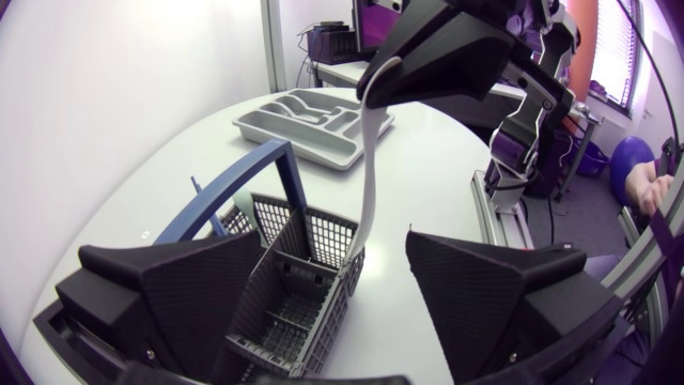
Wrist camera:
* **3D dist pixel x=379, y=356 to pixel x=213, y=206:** 0.251 metres
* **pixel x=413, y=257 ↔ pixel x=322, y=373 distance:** 0.230 metres
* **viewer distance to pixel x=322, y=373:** 0.210 metres
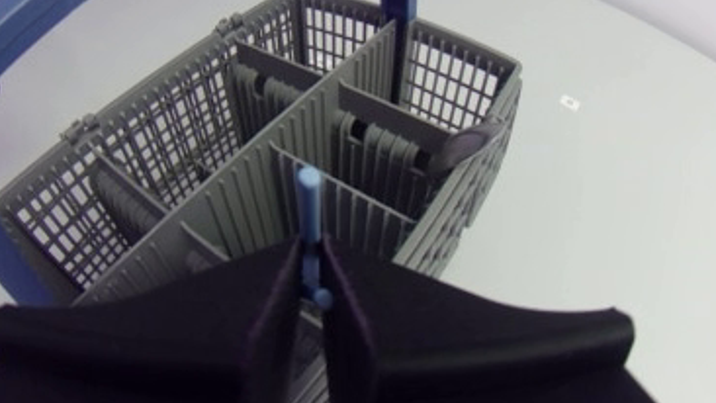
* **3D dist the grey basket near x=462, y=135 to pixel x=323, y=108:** 0.067 metres
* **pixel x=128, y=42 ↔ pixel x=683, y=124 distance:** 0.597 metres
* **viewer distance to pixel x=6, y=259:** 0.086 metres
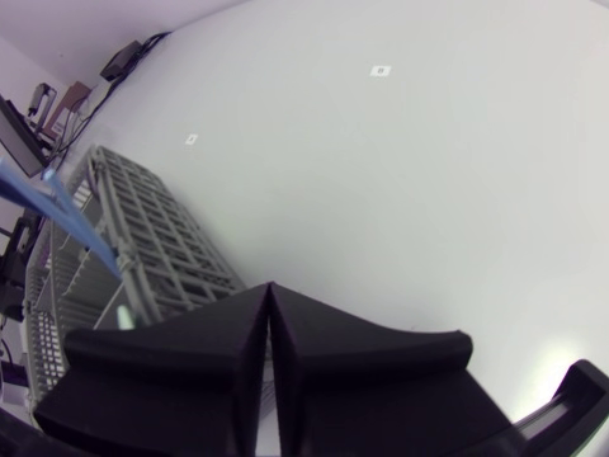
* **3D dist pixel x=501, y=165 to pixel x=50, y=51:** 2.216 metres
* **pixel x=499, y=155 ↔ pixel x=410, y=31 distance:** 0.176 metres
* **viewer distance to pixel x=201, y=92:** 0.372 metres
